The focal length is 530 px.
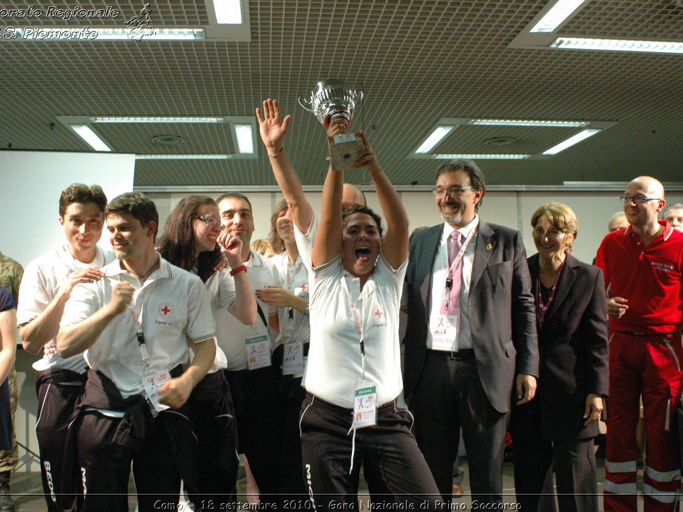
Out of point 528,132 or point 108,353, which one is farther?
point 528,132

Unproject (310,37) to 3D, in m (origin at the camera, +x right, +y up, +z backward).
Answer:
(-0.24, 1.66, -4.01)

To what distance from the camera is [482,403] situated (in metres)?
2.10

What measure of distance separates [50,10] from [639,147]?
21.3 feet

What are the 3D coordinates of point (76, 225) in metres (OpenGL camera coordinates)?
(-1.11, 0.13, -2.20)

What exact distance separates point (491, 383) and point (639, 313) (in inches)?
48.7

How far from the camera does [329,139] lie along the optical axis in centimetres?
187

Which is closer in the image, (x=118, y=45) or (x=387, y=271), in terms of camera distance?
(x=387, y=271)

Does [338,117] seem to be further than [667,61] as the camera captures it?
No

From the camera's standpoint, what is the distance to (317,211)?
4.22 meters

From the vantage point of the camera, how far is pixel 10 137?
19.1ft

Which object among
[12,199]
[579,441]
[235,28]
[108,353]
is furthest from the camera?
[235,28]

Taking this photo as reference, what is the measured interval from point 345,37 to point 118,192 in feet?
6.63

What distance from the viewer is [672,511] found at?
261 centimetres

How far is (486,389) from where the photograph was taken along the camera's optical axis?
2.08 metres

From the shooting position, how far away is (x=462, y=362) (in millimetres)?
2137

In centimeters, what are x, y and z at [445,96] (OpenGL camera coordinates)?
(99, 152, -500)

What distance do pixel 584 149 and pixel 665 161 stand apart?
1.43m

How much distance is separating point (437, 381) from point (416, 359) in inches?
4.9

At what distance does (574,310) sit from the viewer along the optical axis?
242cm

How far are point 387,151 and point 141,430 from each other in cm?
527

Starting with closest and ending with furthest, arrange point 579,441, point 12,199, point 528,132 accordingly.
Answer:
point 579,441, point 12,199, point 528,132

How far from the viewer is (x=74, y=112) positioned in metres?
5.14
